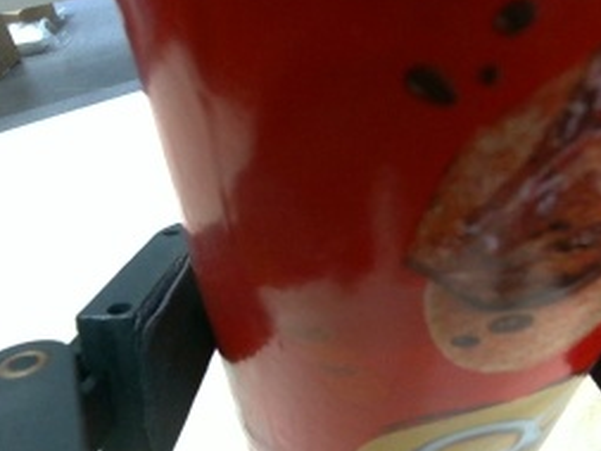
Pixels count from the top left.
Question: Roughly how far is the surface at (x=22, y=3) from the surface at (x=117, y=179) in the actual scene?
Answer: roughly 130.2 cm

Question: I need to know: is the surface at (x=117, y=179) nearer the camera than the surface at (x=217, y=388) is?
Answer: no

Question: I'd like to know the distance between the surface at (x=36, y=105) and the surface at (x=62, y=8).
Answer: roughly 71.4 cm

